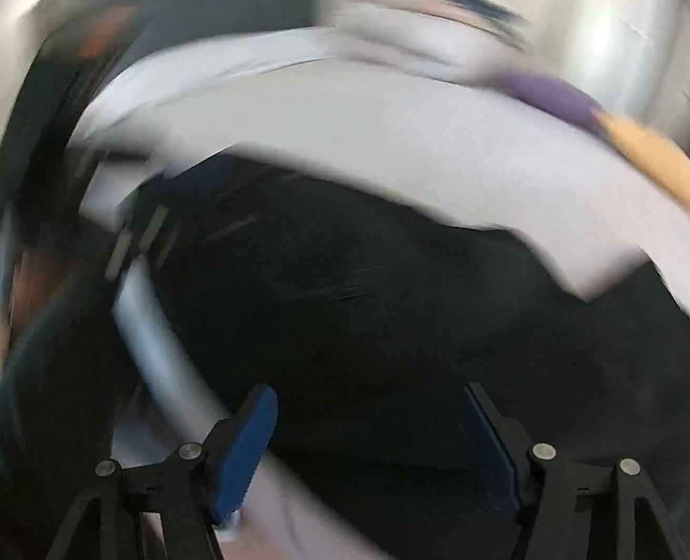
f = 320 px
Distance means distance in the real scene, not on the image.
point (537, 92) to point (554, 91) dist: 0.06 m.
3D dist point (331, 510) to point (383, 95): 0.76 m.
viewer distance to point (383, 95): 0.66 m.
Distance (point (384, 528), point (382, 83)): 0.91 m.
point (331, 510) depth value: 0.14 m.
